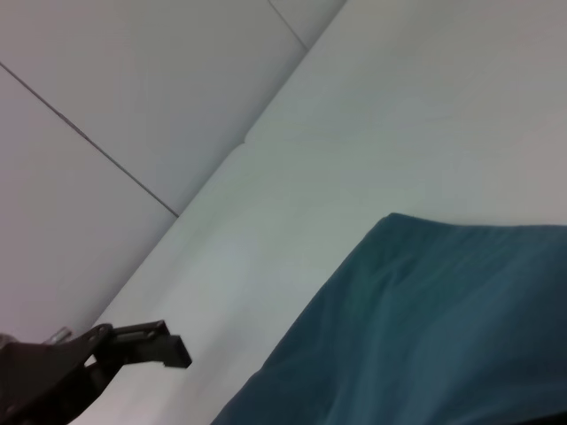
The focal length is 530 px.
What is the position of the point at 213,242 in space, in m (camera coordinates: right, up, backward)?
(-0.097, -0.035, -0.699)

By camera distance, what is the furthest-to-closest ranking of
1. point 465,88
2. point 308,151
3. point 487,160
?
point 308,151, point 465,88, point 487,160

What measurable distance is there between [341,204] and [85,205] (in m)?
0.435

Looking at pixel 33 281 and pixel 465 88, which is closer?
pixel 465 88

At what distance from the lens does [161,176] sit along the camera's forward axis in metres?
0.856

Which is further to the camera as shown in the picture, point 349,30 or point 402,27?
point 349,30

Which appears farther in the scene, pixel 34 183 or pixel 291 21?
pixel 291 21

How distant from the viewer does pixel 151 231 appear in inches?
33.70

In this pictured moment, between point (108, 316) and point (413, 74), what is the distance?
53.0cm

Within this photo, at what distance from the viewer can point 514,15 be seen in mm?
557

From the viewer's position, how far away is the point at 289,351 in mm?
440

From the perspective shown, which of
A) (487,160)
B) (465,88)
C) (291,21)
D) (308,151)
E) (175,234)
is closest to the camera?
(487,160)

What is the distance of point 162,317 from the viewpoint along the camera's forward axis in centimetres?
65.6

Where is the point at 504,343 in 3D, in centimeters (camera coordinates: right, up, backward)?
(12.1, -7.2, -30.5)

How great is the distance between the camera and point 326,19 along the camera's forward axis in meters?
0.996

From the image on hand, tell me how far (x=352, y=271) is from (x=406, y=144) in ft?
0.514

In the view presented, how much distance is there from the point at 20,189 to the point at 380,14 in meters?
0.582

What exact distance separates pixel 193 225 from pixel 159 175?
120 millimetres

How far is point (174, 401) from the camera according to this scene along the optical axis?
0.517m

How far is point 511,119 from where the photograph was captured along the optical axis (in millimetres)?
449

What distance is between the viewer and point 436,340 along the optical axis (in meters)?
0.346

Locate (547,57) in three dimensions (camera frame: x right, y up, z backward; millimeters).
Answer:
(225, 137, -472)

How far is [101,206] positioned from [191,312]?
28.7cm
